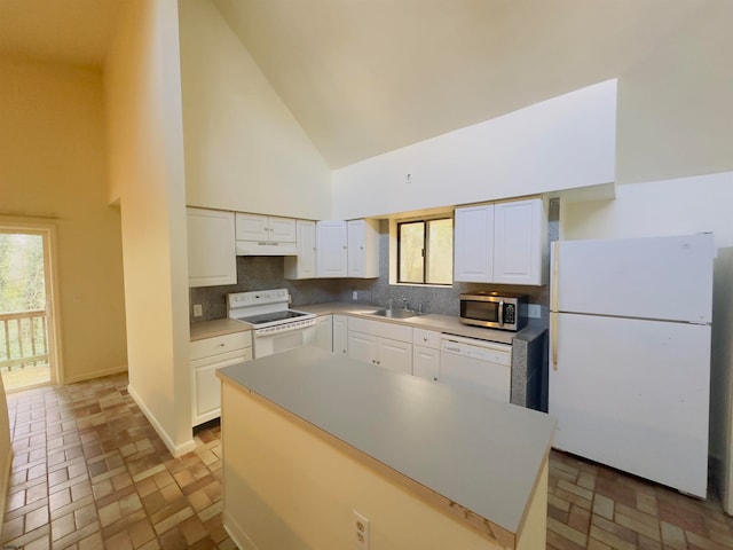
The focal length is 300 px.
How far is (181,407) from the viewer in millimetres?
2385

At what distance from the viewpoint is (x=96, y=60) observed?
3.57 metres

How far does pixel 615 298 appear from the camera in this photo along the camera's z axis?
2.09 m

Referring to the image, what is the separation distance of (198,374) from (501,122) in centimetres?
341

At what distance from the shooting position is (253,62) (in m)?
3.21

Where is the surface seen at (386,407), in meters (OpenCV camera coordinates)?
(0.08, 0.52, 1.19)

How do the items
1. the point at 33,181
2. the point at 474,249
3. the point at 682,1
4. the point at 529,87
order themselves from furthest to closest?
the point at 33,181
the point at 474,249
the point at 529,87
the point at 682,1

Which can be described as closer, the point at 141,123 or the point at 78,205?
the point at 141,123

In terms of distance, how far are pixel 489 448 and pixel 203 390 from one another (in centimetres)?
250

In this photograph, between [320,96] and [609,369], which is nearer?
[609,369]

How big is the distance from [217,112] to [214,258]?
56.0 inches

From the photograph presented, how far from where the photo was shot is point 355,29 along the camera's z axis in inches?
99.7

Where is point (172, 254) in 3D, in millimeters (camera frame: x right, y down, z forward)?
(-1448, -149, 2244)

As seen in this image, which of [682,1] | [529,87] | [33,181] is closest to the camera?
[682,1]

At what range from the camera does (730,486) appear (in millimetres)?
1771

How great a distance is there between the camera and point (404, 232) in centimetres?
404

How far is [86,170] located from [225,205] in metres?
2.28

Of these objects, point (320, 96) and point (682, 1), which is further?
point (320, 96)

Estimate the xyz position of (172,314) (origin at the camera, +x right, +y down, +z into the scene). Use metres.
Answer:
(-1.47, 0.30, 2.27)

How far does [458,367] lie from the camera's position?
2.71 meters

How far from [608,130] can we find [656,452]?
2196mm

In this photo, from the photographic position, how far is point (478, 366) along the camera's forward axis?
2592 millimetres

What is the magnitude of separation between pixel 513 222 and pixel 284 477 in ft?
8.27
